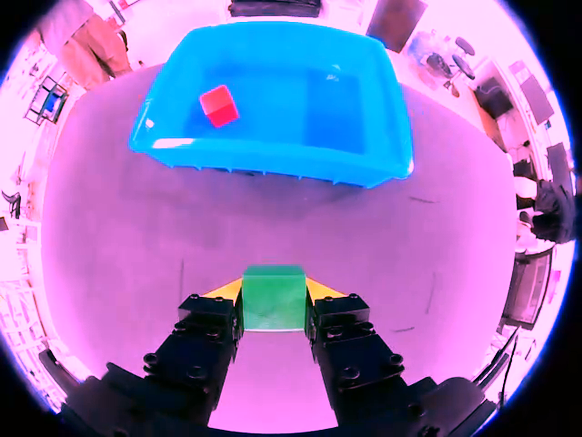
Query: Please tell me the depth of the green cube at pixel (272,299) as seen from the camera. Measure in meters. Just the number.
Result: 0.097
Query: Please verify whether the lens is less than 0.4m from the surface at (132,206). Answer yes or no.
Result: yes
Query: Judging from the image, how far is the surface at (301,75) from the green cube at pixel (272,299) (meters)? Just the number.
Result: 0.242
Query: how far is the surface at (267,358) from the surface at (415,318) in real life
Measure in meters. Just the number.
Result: 0.185
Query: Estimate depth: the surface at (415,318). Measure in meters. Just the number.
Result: 0.170
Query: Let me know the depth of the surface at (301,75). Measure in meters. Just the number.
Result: 0.196
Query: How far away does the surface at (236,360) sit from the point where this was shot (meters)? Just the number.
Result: 0.167
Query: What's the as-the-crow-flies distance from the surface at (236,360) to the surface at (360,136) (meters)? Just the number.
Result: 0.290
